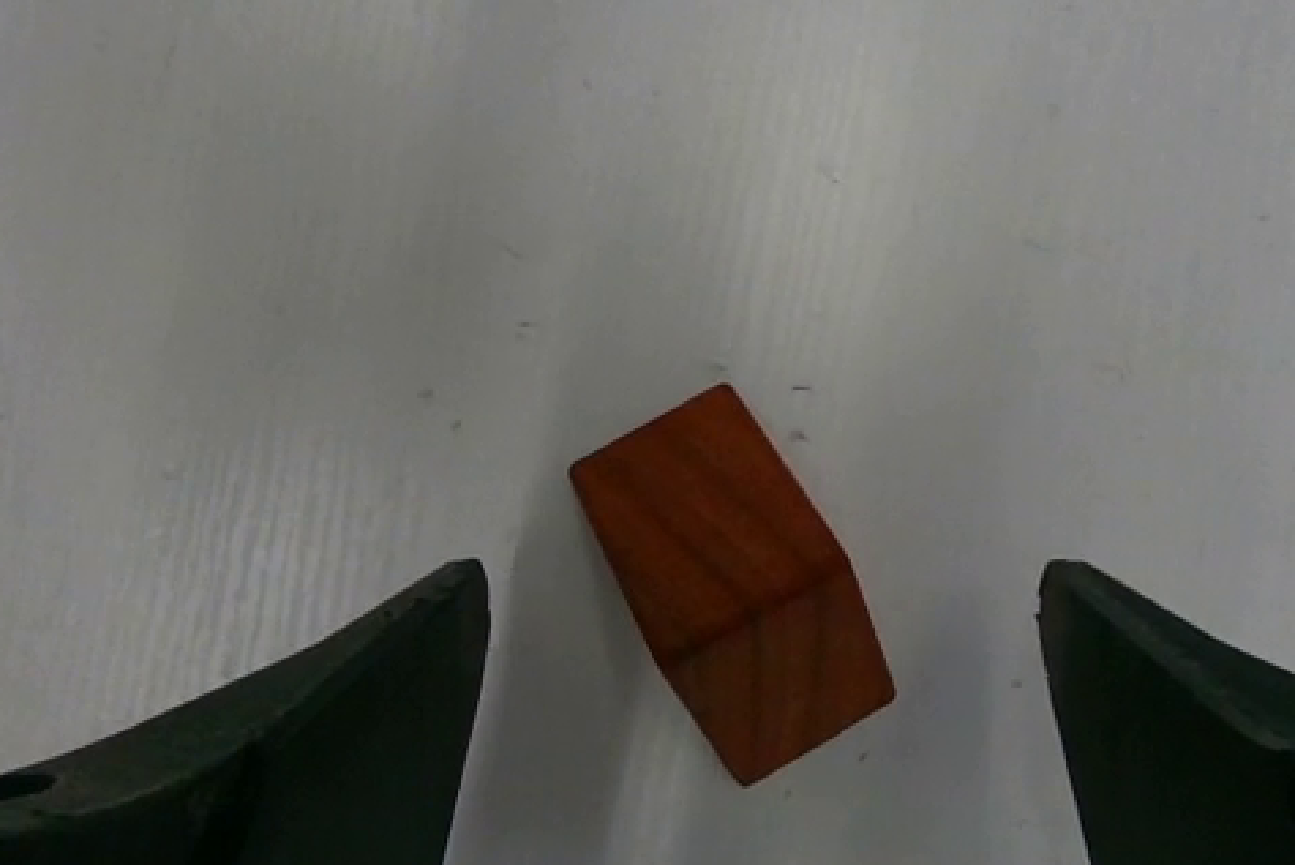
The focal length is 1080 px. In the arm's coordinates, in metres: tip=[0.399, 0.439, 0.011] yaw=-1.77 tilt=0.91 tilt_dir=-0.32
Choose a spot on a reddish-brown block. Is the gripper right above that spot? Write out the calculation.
Reddish-brown block: pixel (729, 620)
Spot straight below the gripper: (765, 556)
Gap right in the image ~ -0.005 m
Gap up in the image ~ -0.009 m
Image right, in the arm's axes = (cos(yaw), sin(yaw)) = (cos(-1.77), sin(-1.77)) = (-0.198, -0.980)
Image up, in the arm's axes = (-sin(yaw), cos(yaw)) = (0.980, -0.198)
Move = gap right * image right + gap up * image up = -0.005 * (-0.198, -0.980) + (-0.009) * (0.980, -0.198) = (-0.008, 0.007) m
New position = tip + move = (0.399, 0.439) + (-0.008, 0.007) = (0.391, 0.446) m
Length of the move = sqrt((-0.008)**2 + 0.007**2) = 0.011 m
Lined up (within 0.02 m)? 0.011 < 0.02, so yes
